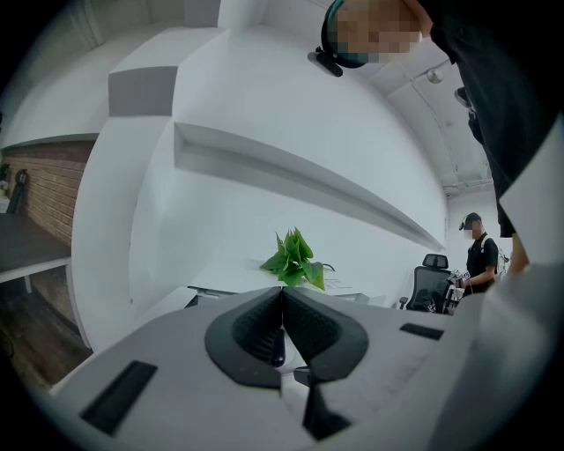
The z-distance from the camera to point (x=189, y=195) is 0.521 meters.
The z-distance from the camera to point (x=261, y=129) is 0.478 meters.
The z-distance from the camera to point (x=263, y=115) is 0.480 meters.
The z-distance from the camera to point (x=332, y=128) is 0.612 meters.
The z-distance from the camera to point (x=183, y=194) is 0.511 meters.
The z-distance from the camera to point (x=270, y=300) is 0.092 meters.
